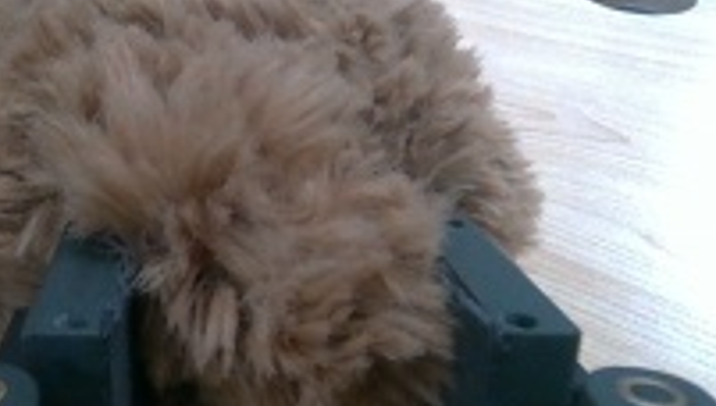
Query: Is the bear at [158, 151] less than 30 mm away from where the picture was taken?
[A] No
[B] Yes
Result: A
Query: i need the depth for the spot at pixel [154, 343]
[A] 23 mm
[B] 84 mm
[C] 159 mm
[D] 44 mm
Result: B
Query: camera to the spot at pixel [293, 272] distance pls
[A] 84 mm
[B] 179 mm
Result: A
Query: Straight-line distance, the spot at pixel [154, 343] to the bear at [158, 151], in mm? A rough figure will do.
Result: 22 mm
Query: Estimate the distance that separates the spot at pixel [425, 126] and the spot at pixel [557, 115].
[A] 95 mm
[B] 203 mm
[C] 139 mm
[D] 65 mm
Result: B
